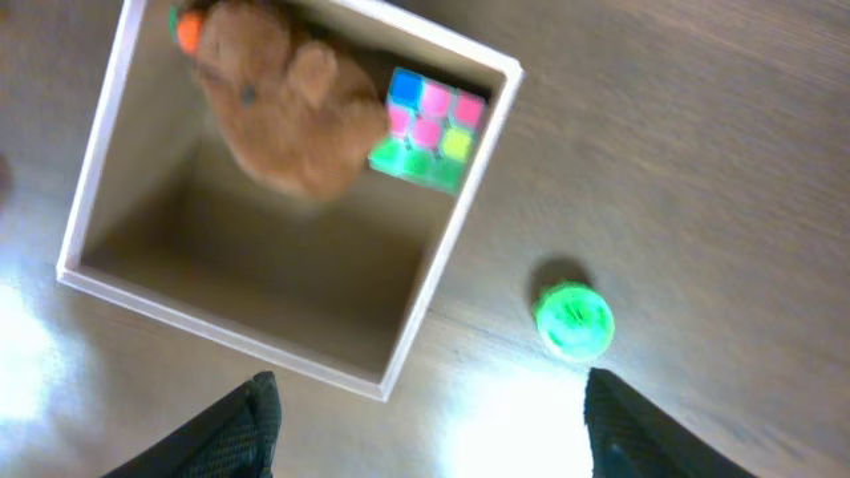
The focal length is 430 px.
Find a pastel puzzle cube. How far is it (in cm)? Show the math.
Pixel: (438, 112)
Edges: (412, 180), (442, 84)
Size in pixels = sqrt((442 - 412)^2 + (180 - 84)^2) = 101 px
Actual size ≈ 5.8 cm
Depth = focal length * actual size / size in pixels = 430 * 5.8 / 101 = 24.7 cm
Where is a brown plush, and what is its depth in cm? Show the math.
Pixel: (299, 110)
Edges: (199, 45), (363, 162)
Size in pixels = sqrt((363 - 199)^2 + (162 - 45)^2) = 201 px
Actual size ≈ 10.5 cm
Depth = focal length * actual size / size in pixels = 430 * 10.5 / 201 = 22.5 cm
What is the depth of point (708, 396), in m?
0.346
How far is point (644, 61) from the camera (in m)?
0.304
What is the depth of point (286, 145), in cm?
24.1
